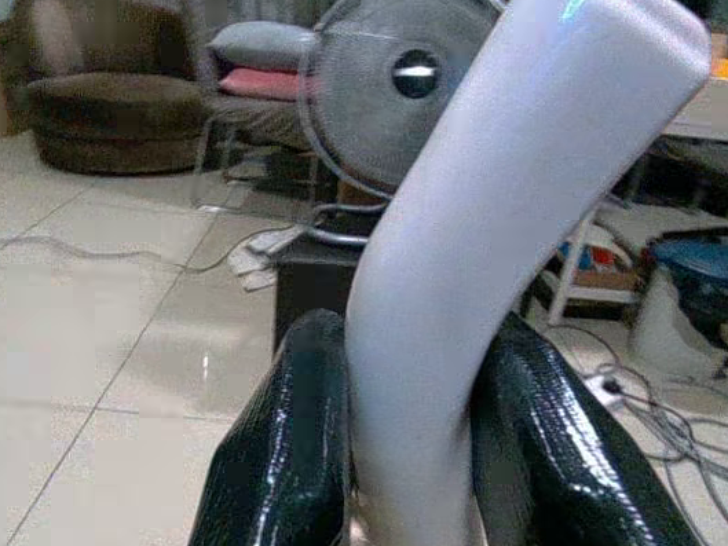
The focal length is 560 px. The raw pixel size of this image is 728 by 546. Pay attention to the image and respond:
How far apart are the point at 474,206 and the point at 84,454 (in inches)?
37.57

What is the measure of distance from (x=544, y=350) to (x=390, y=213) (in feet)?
0.091

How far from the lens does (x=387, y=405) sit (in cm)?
7.6

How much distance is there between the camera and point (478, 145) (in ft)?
0.225

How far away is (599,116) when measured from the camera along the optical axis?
0.066 metres

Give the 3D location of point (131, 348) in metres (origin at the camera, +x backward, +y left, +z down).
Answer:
(-1.086, 0.454, 0.148)

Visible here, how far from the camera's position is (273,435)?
2.40 inches

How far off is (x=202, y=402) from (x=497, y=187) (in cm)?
99.0

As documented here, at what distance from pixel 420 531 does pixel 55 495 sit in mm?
894

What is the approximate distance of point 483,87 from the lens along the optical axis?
6.9 centimetres

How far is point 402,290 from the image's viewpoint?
2.87 inches

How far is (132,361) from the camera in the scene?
105.3cm

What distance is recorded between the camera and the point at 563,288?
4.238 feet

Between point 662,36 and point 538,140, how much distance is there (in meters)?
0.018

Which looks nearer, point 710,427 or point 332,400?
point 332,400

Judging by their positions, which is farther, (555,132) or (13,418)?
(13,418)

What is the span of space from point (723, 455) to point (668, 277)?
0.346 meters

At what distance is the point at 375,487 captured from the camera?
3.25 inches

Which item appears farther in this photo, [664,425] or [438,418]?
[664,425]

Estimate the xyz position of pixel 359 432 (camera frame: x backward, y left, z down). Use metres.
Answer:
(-0.080, 0.001, 0.023)

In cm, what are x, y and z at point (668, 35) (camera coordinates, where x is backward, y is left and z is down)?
(-6.6, -3.5, -2.8)
